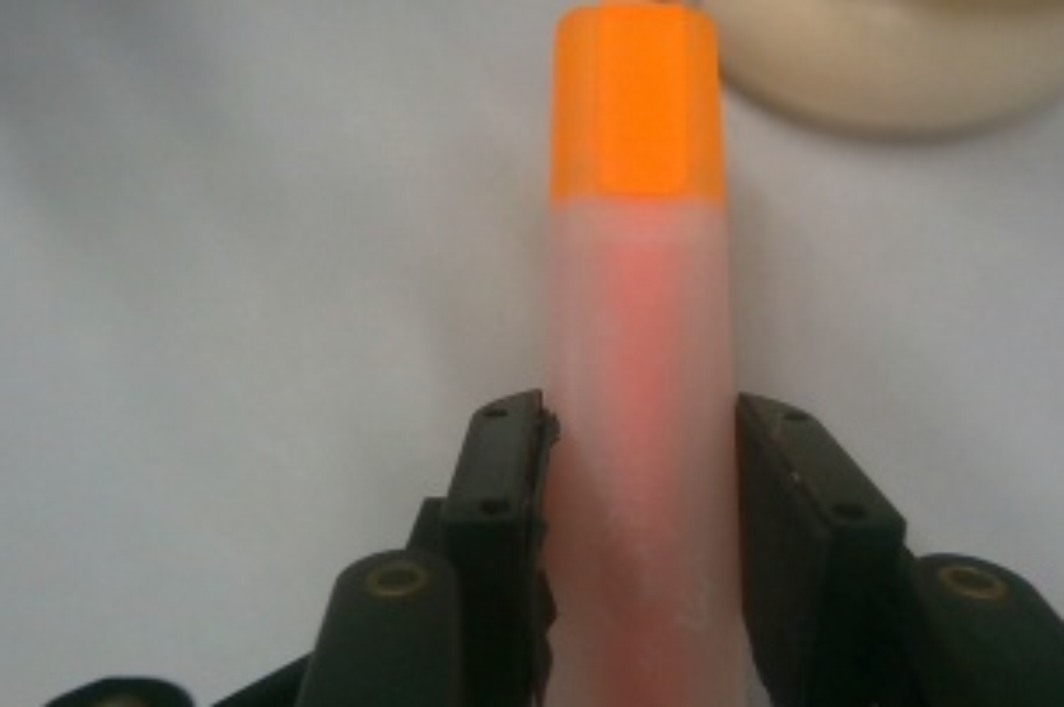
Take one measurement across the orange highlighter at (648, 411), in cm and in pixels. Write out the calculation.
Real size ≈ 2.0 cm
Edges: (554, 411), (733, 411)
Size in the image = 733 - 554 = 179 px
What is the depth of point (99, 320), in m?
0.138
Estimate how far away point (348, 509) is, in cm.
12.7
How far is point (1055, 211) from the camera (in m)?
0.153
